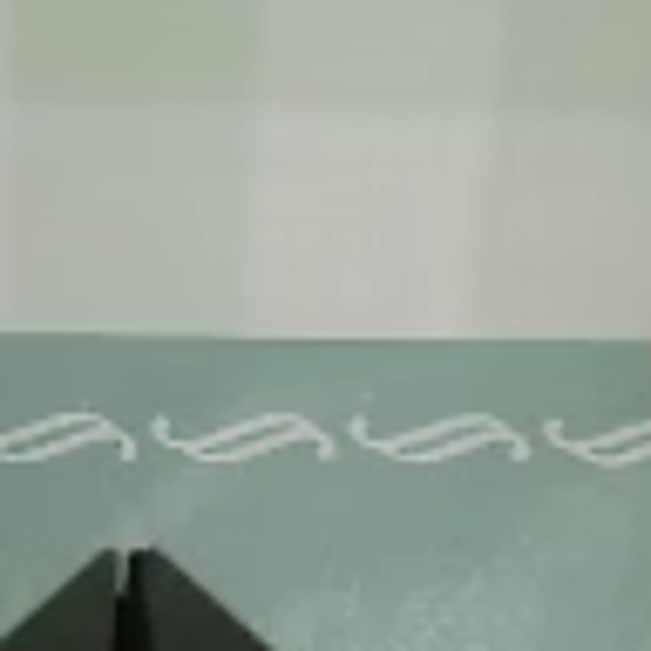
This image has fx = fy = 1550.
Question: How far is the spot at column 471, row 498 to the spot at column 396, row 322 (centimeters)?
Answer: That's roughly 3.9 cm.

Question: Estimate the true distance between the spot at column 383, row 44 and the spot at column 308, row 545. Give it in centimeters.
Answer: Straight line: 9.5 cm.

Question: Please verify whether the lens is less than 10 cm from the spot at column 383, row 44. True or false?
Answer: False.

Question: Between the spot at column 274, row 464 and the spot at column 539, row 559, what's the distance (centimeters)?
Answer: The distance is about 5.7 cm.

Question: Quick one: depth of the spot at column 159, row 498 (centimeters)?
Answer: That's 28.5 cm.

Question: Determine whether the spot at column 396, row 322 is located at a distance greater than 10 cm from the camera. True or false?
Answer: True.

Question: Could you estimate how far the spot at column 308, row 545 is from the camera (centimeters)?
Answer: About 29.5 cm from the camera.

